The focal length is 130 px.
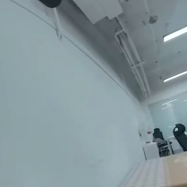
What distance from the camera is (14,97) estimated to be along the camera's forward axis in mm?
504

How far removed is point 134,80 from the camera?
552.8 centimetres

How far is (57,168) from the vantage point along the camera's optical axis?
54.2 cm

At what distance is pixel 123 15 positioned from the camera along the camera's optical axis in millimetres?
3085

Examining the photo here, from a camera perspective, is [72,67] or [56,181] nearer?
[56,181]

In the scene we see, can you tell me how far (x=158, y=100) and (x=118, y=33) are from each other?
207.52 inches

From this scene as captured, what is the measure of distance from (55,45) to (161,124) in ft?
22.113

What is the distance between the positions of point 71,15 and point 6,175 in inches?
96.87

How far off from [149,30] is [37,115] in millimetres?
4023

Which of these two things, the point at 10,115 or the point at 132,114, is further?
the point at 132,114

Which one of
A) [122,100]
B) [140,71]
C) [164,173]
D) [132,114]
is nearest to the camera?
[164,173]

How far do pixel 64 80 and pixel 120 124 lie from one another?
44.49 inches

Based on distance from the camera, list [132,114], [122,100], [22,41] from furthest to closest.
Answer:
[132,114] → [122,100] → [22,41]

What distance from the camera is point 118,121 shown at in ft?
5.885

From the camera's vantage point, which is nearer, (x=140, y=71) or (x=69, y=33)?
(x=69, y=33)

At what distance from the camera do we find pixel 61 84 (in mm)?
883

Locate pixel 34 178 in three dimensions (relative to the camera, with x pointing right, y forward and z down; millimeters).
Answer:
(-215, 411, 322)

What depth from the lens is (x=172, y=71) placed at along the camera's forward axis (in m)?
6.154

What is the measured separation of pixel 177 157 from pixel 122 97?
1482mm

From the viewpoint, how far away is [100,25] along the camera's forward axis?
277.5 cm

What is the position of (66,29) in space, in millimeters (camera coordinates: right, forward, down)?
(-295, 1612, -782)

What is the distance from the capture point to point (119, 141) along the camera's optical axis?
4.958ft

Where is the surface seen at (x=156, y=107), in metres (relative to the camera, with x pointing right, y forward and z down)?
(3.131, 6.753, 0.621)
